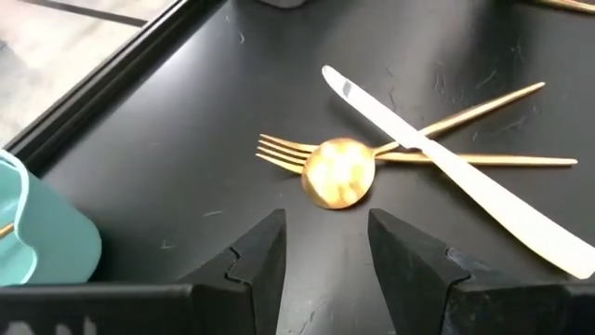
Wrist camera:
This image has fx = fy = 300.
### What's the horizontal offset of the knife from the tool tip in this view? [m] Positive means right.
0.133

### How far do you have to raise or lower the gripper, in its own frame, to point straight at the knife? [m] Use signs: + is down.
0.041

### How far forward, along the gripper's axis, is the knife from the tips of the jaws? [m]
0.049

